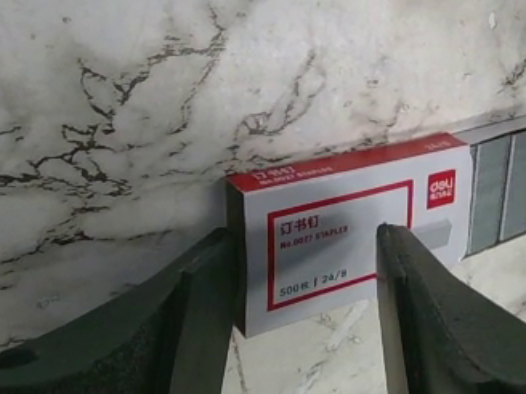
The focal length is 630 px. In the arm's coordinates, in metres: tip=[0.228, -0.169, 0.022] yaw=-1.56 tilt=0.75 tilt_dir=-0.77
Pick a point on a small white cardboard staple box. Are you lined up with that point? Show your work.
Small white cardboard staple box: at (303, 220)
Where the gripper would land if lowered straight down: (301, 235)
Gap right in the picture: about 0.000 m
Gap up in the picture: about 0.003 m
Picture right, in the arm's axes = (cos(yaw), sin(yaw)) = (cos(-1.56), sin(-1.56)) = (0.011, -1.000)
Picture up, in the arm's axes = (-sin(yaw), cos(yaw)) = (1.000, 0.011)
Move = gap right * picture right + gap up * picture up = 0.000 * (0.011, -1.000) + 0.003 * (1.000, 0.011) = (0.003, 0.000) m
Goal = tip + move = (0.228, -0.169) + (0.003, 0.000) = (0.231, -0.169) m
Distance to move = sqrt(0.003^2 + 0.000^2) = 0.003 m
Lined up (within 0.02 m)? 0.003 < 0.02, so yes
